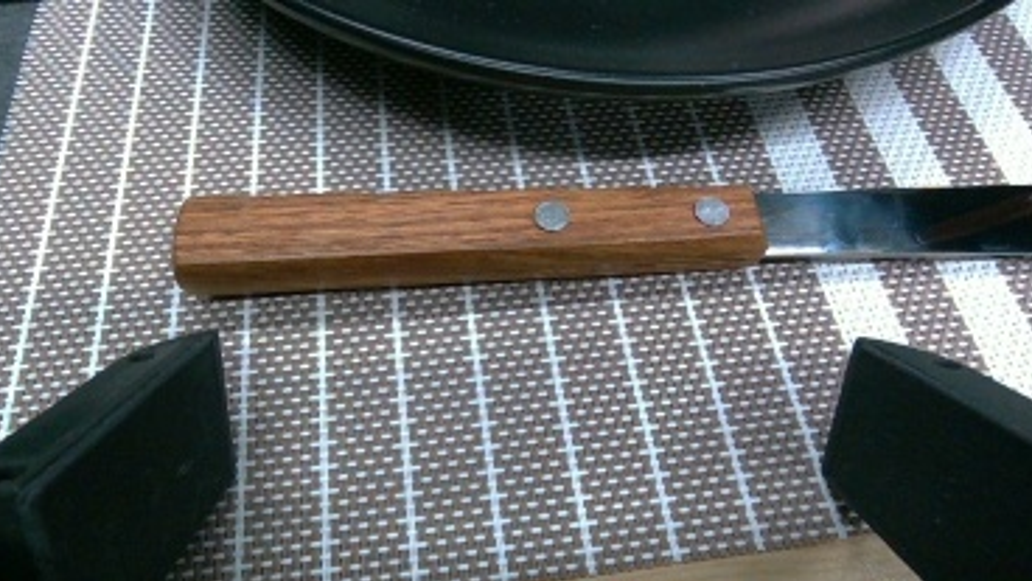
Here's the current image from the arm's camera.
Looking at the image, the plate at x=609, y=49 is positioned relative to the wooden handle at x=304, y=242 in this vertical direction: up.
With the plate at x=609, y=49 as the reference, the wooden handle lies to the left in the picture.
